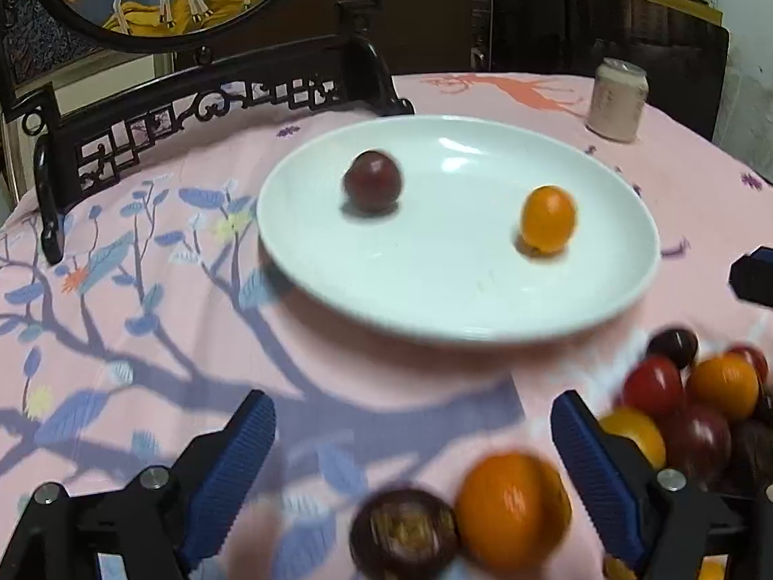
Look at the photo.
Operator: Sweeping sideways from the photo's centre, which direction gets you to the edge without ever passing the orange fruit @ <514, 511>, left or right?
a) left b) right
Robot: a
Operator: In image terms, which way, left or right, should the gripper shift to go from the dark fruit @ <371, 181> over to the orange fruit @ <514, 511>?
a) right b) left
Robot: a
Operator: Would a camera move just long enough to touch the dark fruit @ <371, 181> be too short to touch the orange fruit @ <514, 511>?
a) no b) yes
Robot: a
